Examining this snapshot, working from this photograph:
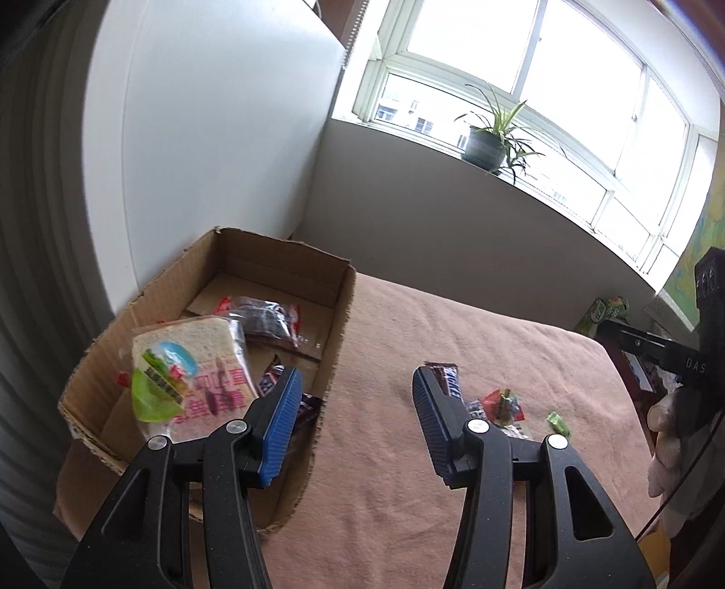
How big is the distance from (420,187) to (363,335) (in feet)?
1.76

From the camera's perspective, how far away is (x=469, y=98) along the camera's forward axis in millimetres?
1048

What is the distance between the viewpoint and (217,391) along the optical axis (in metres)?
0.16

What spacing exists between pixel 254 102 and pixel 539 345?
1.776ft

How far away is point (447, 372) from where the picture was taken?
26.8 centimetres

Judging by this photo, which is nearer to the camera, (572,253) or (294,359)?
(294,359)

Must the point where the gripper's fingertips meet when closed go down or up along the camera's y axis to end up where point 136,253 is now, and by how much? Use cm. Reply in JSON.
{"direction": "up", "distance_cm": 7.5}

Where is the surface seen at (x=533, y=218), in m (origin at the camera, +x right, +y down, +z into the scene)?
(0.517, -0.246, 0.677)

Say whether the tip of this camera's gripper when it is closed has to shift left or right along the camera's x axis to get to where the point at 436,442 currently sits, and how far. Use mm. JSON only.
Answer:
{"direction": "right", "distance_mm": 24}

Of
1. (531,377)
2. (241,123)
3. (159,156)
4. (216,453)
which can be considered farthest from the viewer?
(531,377)

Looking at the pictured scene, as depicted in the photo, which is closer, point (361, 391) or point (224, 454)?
point (224, 454)

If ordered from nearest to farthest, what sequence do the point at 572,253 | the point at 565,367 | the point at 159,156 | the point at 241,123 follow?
1. the point at 159,156
2. the point at 241,123
3. the point at 565,367
4. the point at 572,253

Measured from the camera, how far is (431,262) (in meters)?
0.81

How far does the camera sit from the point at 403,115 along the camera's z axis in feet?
3.90

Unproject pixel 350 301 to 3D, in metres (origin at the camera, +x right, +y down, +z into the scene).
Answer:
(-0.007, -0.001, 0.241)

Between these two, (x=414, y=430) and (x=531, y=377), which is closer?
(x=414, y=430)

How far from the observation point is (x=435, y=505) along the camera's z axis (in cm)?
17.6

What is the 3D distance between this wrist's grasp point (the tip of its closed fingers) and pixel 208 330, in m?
0.12

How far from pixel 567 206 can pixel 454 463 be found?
185.4cm

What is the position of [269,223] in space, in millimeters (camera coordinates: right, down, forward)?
(-173, -154, 513)

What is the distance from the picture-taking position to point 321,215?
30.19 inches

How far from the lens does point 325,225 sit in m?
0.78

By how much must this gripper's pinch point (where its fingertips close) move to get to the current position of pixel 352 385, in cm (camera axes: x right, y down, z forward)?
(-0.5, 4.3, 12.1)

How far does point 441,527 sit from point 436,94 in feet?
5.19

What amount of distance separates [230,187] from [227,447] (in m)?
0.33

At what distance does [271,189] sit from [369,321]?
313 millimetres

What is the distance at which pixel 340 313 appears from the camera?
26.4 centimetres
